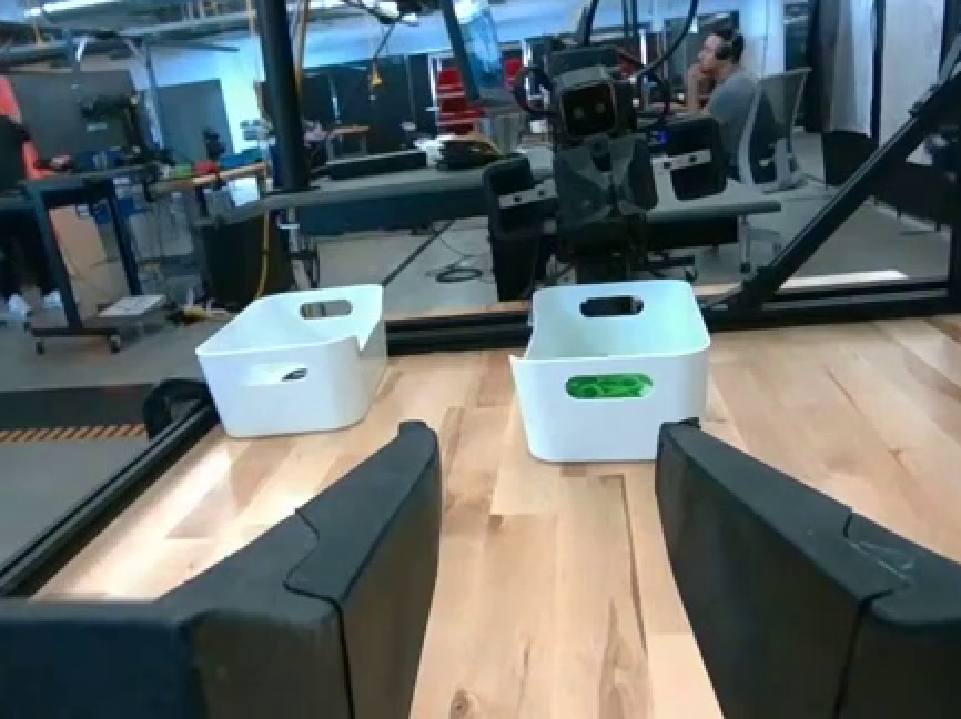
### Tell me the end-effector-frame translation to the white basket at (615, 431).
right 7.9 centimetres, then down 18.2 centimetres, then forward 34.7 centimetres

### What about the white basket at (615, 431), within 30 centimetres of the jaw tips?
nope

